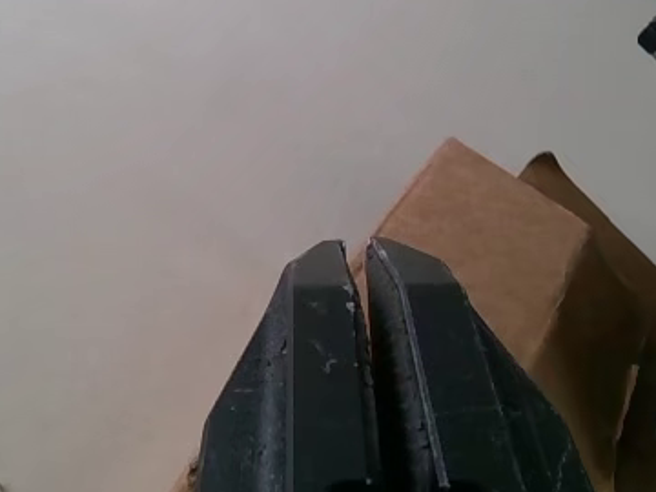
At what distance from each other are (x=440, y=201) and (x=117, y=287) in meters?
0.082

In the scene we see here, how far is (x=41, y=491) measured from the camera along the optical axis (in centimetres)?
13.1

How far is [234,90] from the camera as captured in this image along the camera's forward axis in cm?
23.6

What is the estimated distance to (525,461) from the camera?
6.3 cm

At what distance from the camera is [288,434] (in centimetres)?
6.1

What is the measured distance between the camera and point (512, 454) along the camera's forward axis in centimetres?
6.2

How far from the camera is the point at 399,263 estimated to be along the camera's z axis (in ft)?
0.275

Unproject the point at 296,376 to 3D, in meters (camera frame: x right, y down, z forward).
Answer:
(-0.003, 0.012, 0.066)

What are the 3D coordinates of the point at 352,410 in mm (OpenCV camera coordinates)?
(2, 14, 63)

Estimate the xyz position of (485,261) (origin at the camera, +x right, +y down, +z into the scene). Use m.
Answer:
(0.026, 0.002, 0.120)

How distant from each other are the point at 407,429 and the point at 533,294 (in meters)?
0.057

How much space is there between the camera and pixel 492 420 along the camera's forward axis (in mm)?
64

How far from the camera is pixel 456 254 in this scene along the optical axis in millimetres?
122

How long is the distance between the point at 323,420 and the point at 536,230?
0.251 ft

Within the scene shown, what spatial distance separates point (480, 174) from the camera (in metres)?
0.138
